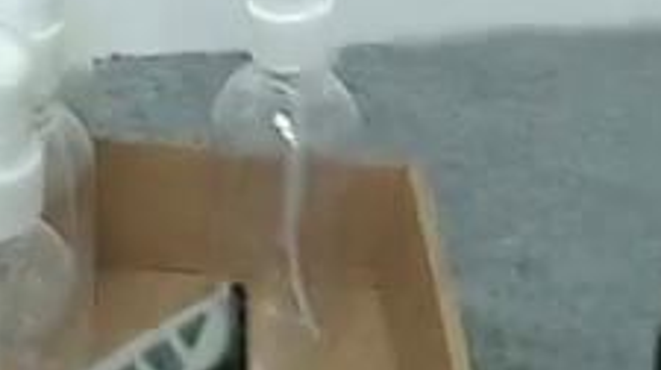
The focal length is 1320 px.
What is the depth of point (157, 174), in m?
0.45
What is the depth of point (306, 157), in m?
0.40
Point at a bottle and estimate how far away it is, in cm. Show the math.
Location: (286, 110)
Edge pixels: (231, 152), (359, 135)
Apparent span = sqrt((359 - 231)^2 + (152 - 135)^2) = 129 px
Physical span: about 3.9 cm
Distance = focal length * physical span / apparent span = 1320 * 3.9 / 129 = 39.9 cm
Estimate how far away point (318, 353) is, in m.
0.44
